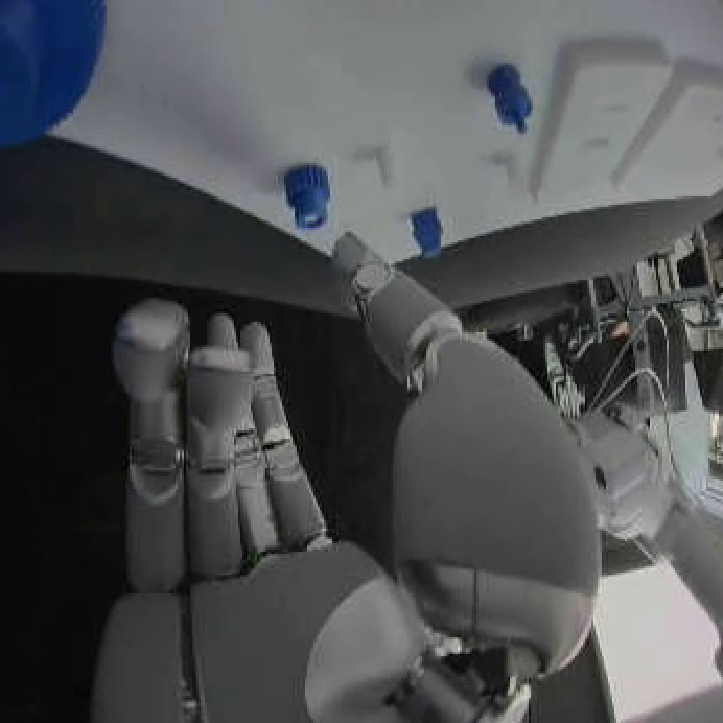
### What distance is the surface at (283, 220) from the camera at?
Approx. 16.6 centimetres

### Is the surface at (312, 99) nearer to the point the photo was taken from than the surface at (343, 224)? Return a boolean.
True

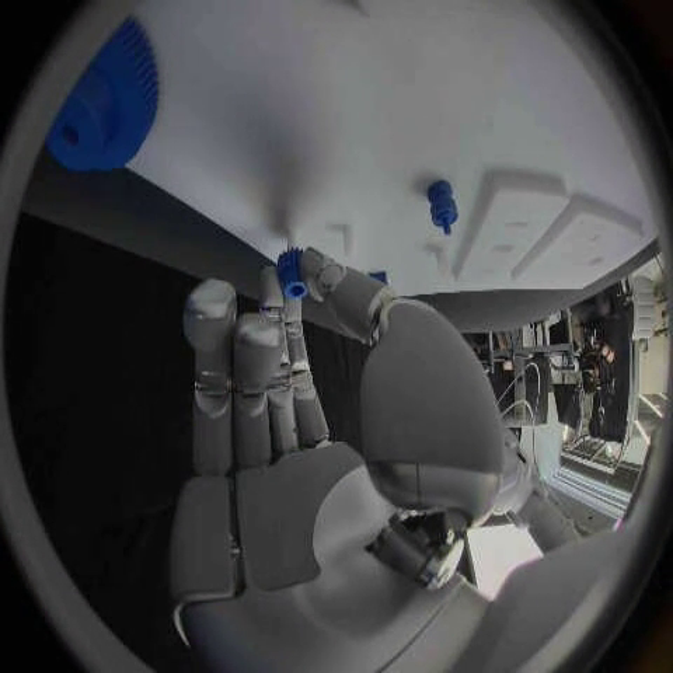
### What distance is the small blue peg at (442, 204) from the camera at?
Approx. 7.5 centimetres

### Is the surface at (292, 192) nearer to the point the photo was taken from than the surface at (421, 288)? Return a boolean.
True

